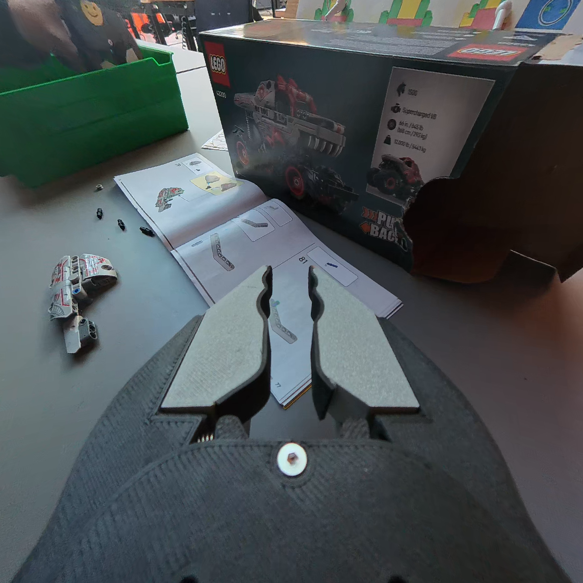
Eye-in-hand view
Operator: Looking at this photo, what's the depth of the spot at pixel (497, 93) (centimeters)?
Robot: 11.8 centimeters.
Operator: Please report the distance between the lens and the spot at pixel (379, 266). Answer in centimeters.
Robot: 23.0 centimeters.
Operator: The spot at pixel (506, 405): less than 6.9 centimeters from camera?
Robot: No.
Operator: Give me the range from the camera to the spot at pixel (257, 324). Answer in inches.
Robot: 3.6 inches.
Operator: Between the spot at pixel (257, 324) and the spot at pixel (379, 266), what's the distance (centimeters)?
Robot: 17.2 centimeters.
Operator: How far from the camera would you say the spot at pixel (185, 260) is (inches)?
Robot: 8.8 inches.
